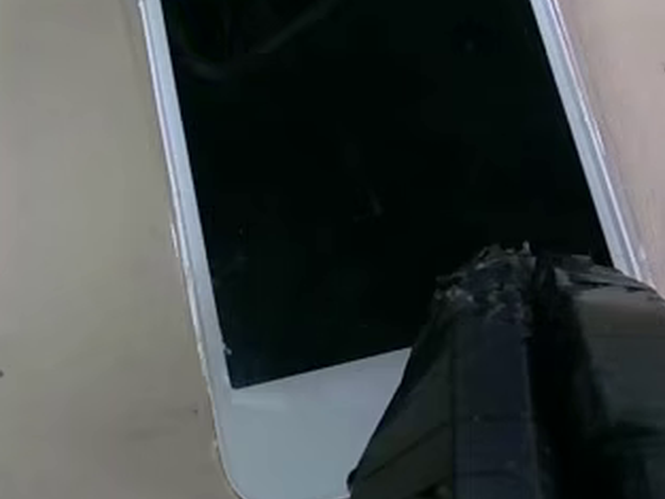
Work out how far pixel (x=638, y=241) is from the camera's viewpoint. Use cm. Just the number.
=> 11.4
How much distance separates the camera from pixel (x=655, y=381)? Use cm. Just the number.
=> 6.3
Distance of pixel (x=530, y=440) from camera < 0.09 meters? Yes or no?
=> Yes.
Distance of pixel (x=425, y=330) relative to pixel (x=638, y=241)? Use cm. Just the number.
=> 4.6
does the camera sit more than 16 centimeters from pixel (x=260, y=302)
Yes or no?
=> No.
